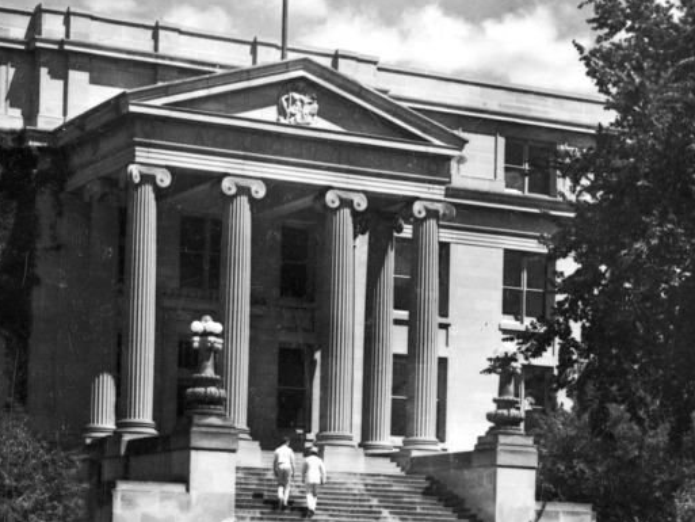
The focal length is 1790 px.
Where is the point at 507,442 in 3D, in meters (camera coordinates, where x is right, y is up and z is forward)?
(3.85, -4.37, 43.47)

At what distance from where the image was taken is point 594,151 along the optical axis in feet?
126

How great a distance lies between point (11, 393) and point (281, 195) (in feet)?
30.1

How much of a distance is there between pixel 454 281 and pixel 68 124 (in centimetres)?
1434

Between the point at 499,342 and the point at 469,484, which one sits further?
the point at 499,342

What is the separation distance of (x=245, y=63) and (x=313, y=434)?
36.2 feet

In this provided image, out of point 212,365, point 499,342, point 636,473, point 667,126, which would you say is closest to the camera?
point 667,126

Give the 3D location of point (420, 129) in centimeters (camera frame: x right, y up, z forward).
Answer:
(199, 358, 4891)

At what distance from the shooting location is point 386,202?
49.5 metres

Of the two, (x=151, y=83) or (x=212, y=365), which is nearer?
(x=212, y=365)

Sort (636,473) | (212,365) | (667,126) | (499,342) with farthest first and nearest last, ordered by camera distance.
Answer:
1. (499,342)
2. (636,473)
3. (212,365)
4. (667,126)

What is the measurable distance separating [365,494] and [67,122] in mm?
13242

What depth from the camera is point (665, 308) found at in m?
34.0

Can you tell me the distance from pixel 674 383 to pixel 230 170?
15481mm

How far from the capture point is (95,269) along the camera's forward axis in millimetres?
48552

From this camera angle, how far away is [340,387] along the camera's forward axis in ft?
153

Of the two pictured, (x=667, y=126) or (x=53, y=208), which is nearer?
(x=667, y=126)

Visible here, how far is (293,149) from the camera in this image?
155ft

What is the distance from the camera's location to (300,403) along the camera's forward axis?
173 feet

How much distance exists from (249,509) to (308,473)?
5.20ft

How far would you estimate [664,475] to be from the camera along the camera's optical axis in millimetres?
46669

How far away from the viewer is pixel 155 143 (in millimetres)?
45416

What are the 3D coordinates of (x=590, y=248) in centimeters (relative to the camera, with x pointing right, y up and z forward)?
(496, 25, 3689)
